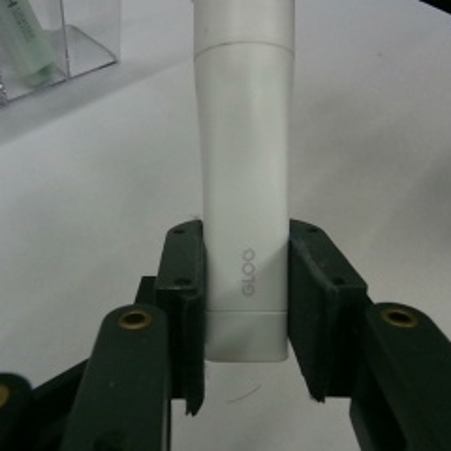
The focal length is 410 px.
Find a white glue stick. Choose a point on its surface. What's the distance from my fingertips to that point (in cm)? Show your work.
Where the fingertips would meet: at (245, 249), depth ≈ 11.2 cm
White glue stick: at (243, 179), depth ≈ 7.7 cm
Forward = object depth - fingertip depth = 7.7 - 11.2 = -3.5 cm
Right of the fingertips ≈ -0.4 cm
Down from the fingertips ≈ -1.5 cm
Total distance = √(forward² + right² + down²) = √((-3.5)² + (-0.4)² + (-1.5)²) = 3.8 cm
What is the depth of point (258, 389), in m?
0.150
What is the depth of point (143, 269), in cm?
17.4
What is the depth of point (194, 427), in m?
0.138
